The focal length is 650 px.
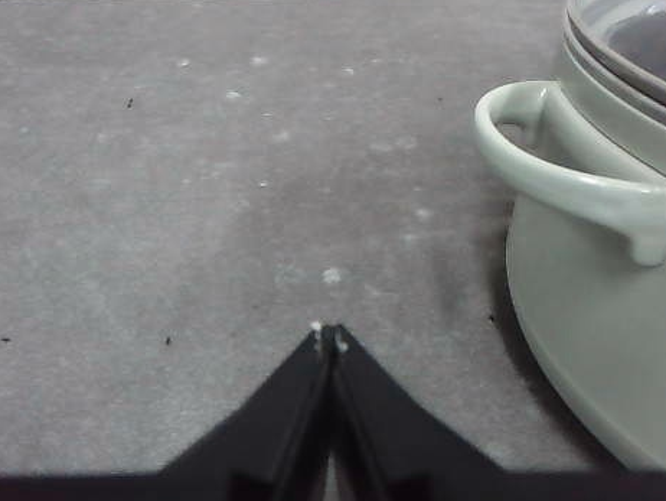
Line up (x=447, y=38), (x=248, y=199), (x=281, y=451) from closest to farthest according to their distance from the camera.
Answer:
(x=281, y=451)
(x=248, y=199)
(x=447, y=38)

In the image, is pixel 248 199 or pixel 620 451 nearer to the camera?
pixel 620 451

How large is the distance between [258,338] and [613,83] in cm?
18.4

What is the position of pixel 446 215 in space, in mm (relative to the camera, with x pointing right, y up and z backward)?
(65, 20, -376)

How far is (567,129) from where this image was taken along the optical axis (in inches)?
8.11

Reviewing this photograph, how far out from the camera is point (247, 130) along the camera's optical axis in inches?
18.20

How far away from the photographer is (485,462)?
8.3 cm

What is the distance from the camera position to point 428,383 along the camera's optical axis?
28.0cm

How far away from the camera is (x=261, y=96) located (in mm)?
506

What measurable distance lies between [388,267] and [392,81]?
0.237 meters

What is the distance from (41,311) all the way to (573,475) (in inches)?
11.96

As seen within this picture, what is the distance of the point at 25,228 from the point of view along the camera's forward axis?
1.211ft

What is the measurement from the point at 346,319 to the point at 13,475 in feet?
0.487

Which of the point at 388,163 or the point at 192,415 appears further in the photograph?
the point at 388,163

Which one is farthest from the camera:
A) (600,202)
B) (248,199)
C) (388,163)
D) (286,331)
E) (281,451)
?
(388,163)

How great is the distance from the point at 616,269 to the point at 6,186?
0.357 meters

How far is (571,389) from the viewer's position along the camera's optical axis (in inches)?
9.25

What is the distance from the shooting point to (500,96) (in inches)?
8.50

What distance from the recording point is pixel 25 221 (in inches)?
14.74

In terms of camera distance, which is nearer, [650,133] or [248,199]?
[650,133]

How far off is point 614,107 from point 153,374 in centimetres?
20.8

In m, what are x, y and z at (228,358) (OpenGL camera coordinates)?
(-0.046, -0.048, -0.292)

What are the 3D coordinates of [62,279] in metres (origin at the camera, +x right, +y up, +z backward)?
(-0.137, -0.015, -0.335)
